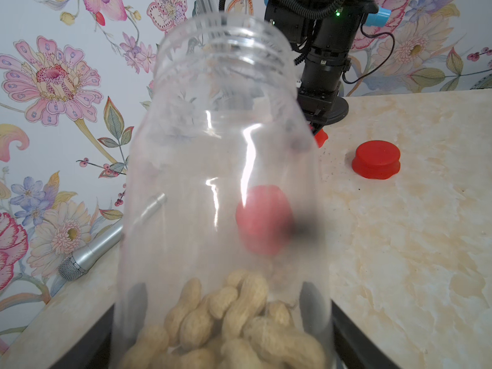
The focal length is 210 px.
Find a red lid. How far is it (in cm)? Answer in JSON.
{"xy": [375, 163], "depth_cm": 36.0}
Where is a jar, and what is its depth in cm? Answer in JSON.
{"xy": [225, 300], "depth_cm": 4.6}
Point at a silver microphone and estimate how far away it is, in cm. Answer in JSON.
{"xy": [77, 264], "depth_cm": 40.6}
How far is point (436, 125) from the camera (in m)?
0.41
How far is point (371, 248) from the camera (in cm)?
29.8
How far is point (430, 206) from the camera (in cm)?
31.3
